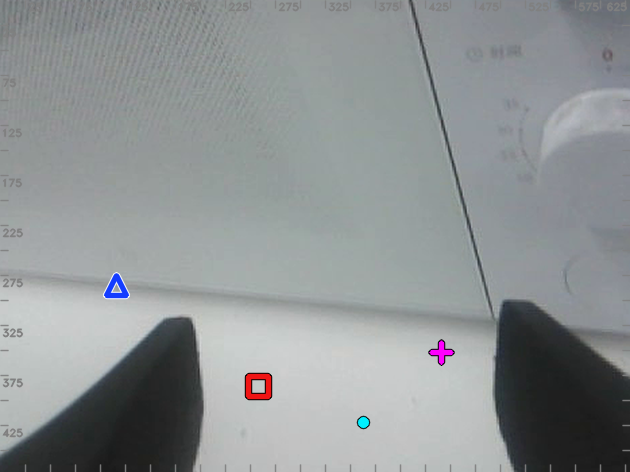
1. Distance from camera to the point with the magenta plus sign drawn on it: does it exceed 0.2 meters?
yes
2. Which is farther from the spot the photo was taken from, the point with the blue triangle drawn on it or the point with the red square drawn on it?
the point with the blue triangle drawn on it
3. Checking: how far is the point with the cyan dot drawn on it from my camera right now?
0.309 meters
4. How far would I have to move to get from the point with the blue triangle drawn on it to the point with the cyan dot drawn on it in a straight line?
0.164 meters
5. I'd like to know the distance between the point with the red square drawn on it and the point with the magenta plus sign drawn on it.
0.076 meters
